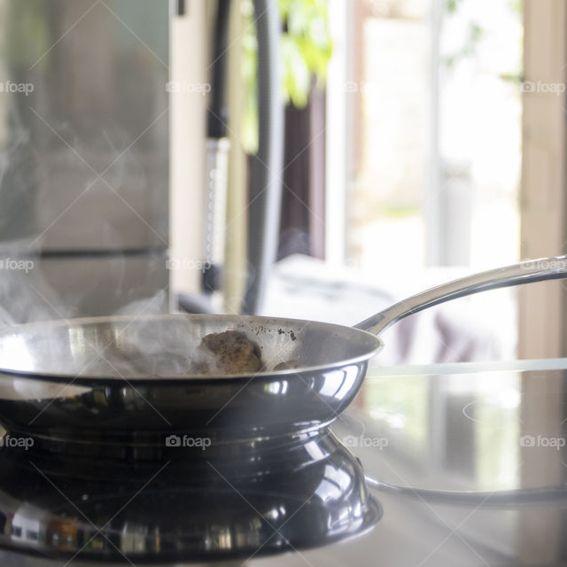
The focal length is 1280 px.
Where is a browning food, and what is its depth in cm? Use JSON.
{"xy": [232, 355], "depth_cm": 82.5}
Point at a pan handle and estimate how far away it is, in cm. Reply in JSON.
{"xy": [484, 284], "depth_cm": 87.7}
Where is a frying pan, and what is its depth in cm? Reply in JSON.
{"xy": [185, 404], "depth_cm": 68.4}
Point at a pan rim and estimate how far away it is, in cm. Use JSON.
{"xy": [152, 377], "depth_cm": 68.1}
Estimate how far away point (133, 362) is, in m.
0.853
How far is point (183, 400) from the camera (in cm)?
68.2
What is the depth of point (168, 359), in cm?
86.1
